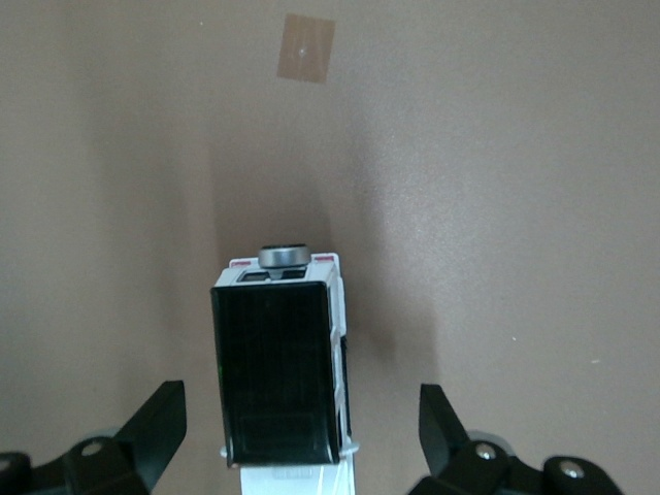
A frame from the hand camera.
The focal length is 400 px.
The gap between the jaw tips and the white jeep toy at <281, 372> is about 3.0 cm.
